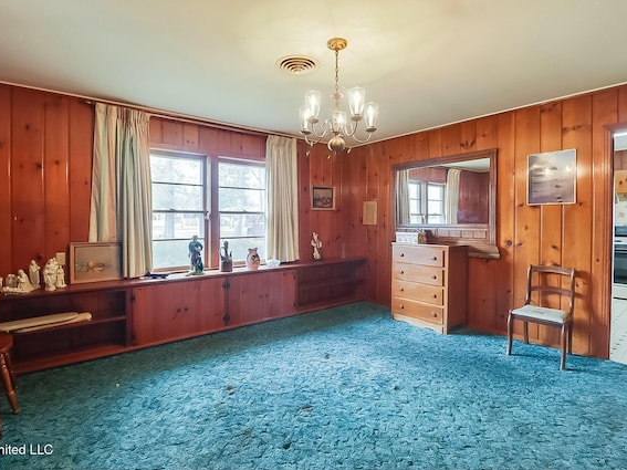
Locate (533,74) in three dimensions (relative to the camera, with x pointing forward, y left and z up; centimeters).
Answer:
(272, -168, 122)

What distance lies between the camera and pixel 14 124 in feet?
9.57

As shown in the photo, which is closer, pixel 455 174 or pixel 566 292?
pixel 566 292

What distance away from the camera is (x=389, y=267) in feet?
16.0

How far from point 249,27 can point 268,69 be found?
563mm

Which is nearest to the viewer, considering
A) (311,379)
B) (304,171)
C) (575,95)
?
(311,379)

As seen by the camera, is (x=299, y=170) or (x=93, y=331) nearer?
(x=93, y=331)

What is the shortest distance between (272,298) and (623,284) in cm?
525

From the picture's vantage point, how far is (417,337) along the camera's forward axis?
11.9 ft

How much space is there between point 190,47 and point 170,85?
0.76m

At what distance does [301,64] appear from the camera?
2472mm

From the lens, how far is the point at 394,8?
6.10 feet

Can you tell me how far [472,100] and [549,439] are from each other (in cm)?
274

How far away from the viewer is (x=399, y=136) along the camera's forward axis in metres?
4.68

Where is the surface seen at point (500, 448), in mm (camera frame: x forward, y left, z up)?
(1890, -991, -1134)

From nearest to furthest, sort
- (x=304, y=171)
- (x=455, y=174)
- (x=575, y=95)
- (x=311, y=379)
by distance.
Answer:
(x=311, y=379) → (x=575, y=95) → (x=455, y=174) → (x=304, y=171)

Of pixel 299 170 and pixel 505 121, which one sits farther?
pixel 299 170

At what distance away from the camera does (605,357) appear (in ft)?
10.1

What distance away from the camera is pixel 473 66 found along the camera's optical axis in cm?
258

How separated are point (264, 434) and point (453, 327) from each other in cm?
262

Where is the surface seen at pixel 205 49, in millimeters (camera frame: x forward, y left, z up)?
(2307, 711, 1215)

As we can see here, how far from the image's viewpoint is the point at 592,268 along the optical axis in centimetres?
313

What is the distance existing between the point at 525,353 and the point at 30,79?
15.7 ft
